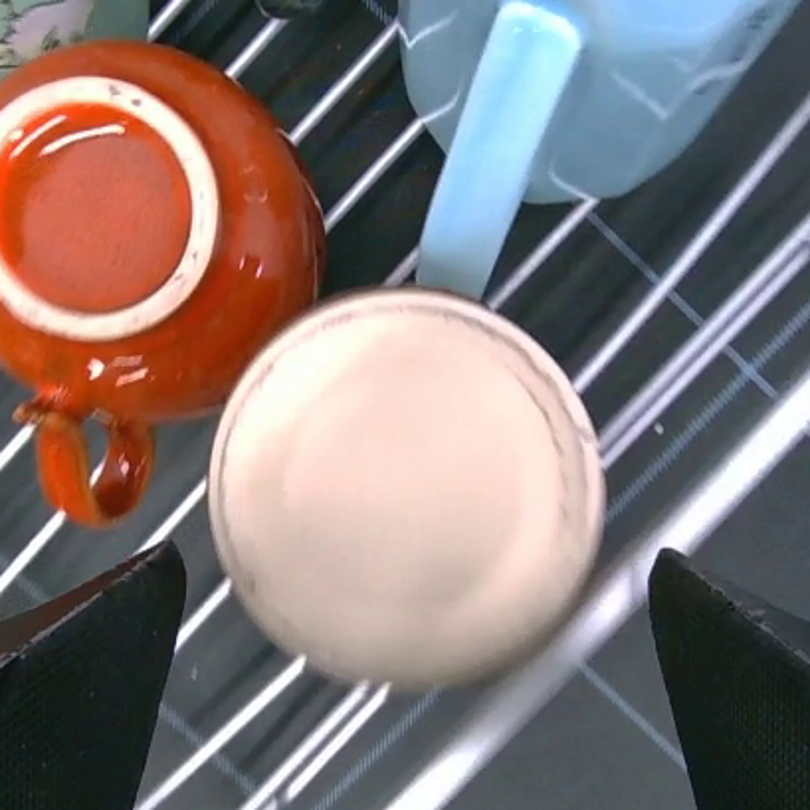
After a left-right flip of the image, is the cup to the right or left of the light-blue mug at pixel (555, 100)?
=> right
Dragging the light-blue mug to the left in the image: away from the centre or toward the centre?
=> toward the centre
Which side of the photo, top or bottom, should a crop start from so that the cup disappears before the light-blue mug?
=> bottom
